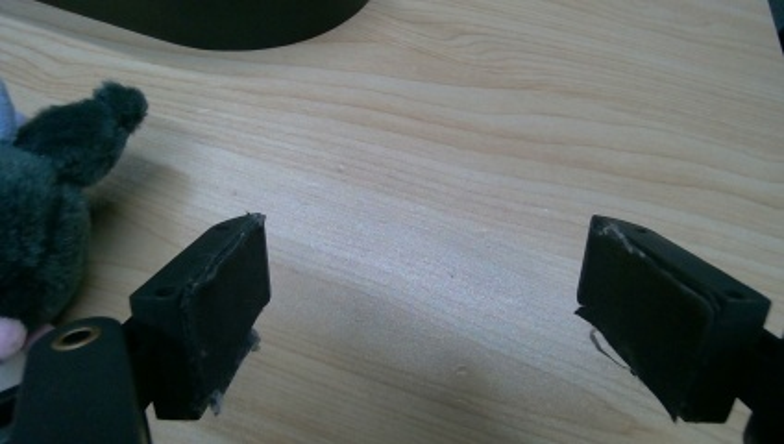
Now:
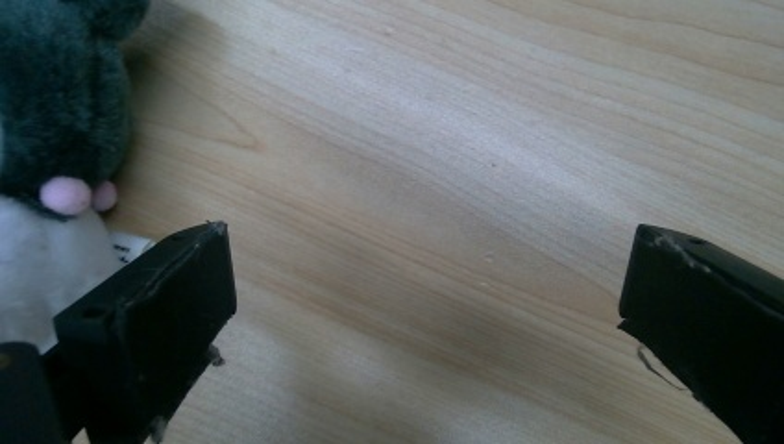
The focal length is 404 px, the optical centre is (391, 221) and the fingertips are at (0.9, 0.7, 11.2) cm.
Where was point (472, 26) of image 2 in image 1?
[415, 159]
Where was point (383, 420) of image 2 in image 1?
out of view
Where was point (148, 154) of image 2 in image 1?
[100, 295]
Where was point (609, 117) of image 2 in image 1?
[549, 223]
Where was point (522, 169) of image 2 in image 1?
[480, 277]
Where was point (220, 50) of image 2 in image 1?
[185, 194]
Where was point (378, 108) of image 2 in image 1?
[335, 233]
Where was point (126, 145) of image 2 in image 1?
[77, 284]
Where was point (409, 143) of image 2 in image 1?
[367, 262]
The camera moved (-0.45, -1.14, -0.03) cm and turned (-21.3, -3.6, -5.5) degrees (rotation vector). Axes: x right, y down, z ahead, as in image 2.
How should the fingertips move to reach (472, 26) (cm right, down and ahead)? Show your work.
Same point in image 1: (415, 159)
Lens distortion: small
Without the rotation = (415, 159) rotated by (21.3, 3.6, 5.5) degrees = (461, -9)
Disparity in y = -9 - 26 = -35 px
Pixels from centre = -9 - 221 = -230 px
Depth = (focal length * move down - pixels from centre * move ahead) / disparity = (404 * (-1.14) - (-230) * (-0.03)) / (-35) = (-460.56 - 6.9) / (-35) = -467.46 / (-35) = 13.4 cm
Right of the camera = (x - centre x) * depth / focal length = (472 - 391) * 13.4 / 404 = 2.7 cm
Down from the camera = (y - centre y) * depth / focal length = (26 - 221) * 13.4 / 404 = -6.5 cm
From the fingertips = (right, down, depth) - fingertips = (2.7, -6.5, 13.4) - (0.9, 0.7, 11.2) = (1.8, -7.2, 2.2) cm
If I closed now, would that point be between the fingertips? no
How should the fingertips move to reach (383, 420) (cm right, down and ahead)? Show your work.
Same point in image 1: out of view, so can't triangulate
Depth by eye: about 12.6 cm
Right of the camera = (x - centre x) * depth / focal length = (383 - 391) * 12.6 / 404 = -0.2 cm
Down from the camera = (y - centre y) * depth / focal length = (420 - 221) * 12.6 / 404 = 6.2 cm
From the fingertips = (right, down, depth) - fingertips = (-0.2, 6.2, 12.6) - (0.9, 0.7, 11.2) = (-1.1, 5.5, 1.4) cm
If I closed now, would that point be between the fingertips? no
